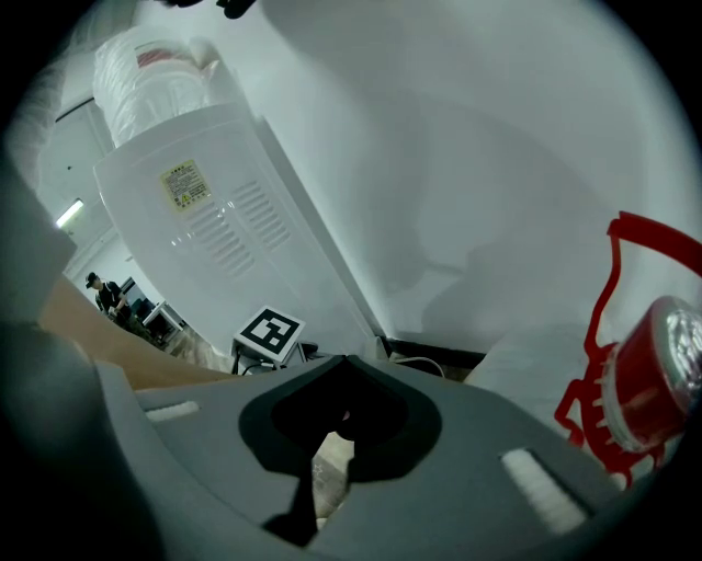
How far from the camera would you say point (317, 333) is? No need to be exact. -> Its depth is about 34 cm.
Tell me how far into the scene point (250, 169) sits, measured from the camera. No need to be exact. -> Looks like 22 cm.
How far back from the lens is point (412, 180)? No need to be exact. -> Estimated at 19 cm.
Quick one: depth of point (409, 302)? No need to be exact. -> That's 36 cm.
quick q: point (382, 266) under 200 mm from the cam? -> no
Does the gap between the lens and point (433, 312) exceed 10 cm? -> yes
